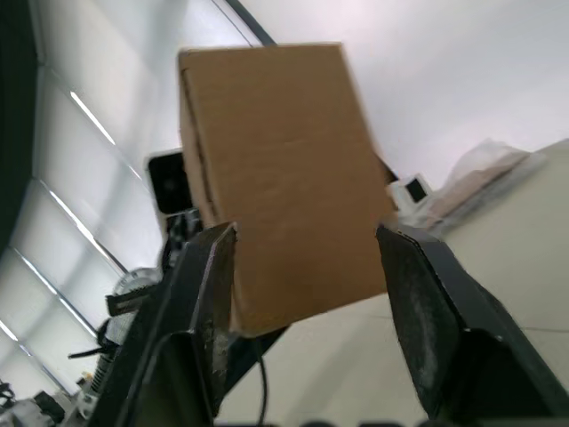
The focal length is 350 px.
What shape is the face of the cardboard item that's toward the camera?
roughly rectangular

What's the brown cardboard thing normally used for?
packing or shipping items

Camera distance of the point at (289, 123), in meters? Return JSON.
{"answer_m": 0.117}

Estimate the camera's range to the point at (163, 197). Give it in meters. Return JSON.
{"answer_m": 0.236}

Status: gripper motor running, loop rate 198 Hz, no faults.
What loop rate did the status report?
The reported loop rate is 198 Hz.

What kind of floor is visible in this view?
smooth, light-coloured floor

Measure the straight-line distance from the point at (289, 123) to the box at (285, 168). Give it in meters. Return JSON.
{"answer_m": 0.016}

